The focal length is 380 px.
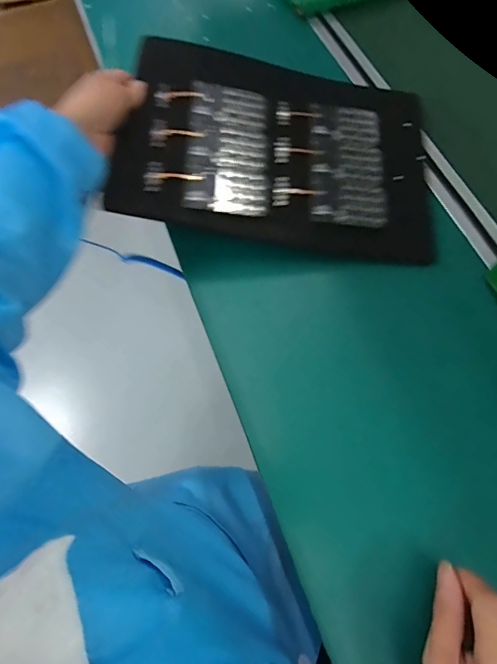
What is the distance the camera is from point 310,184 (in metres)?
0.41

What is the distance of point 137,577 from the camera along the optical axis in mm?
228

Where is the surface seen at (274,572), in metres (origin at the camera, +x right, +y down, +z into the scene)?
(0.030, 0.270, 0.426)

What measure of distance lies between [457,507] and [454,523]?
0.01m

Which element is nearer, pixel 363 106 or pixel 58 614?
pixel 58 614

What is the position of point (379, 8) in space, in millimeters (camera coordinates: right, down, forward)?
(194, -478, 562)

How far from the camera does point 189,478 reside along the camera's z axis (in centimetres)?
46.0

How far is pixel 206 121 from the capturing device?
1.315 feet

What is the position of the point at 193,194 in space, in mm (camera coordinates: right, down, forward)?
(-54, -134, 371)

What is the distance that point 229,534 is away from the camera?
0.42 m

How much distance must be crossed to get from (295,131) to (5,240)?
0.31 metres

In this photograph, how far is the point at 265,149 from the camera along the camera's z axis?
0.41 meters

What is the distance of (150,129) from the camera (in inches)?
15.22

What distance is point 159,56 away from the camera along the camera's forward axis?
42.8 centimetres

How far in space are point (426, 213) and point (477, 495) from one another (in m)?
0.29

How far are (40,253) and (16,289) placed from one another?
3.8 cm

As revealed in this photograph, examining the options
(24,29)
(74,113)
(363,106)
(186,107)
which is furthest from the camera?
(24,29)

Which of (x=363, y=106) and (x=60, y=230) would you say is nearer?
(x=60, y=230)

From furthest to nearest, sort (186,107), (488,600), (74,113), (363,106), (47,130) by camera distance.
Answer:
(363,106)
(186,107)
(74,113)
(47,130)
(488,600)

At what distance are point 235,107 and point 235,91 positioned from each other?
0.03 m

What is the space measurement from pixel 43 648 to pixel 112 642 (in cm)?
4.9

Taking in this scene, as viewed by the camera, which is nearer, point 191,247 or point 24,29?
point 191,247

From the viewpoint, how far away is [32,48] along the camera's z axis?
955mm
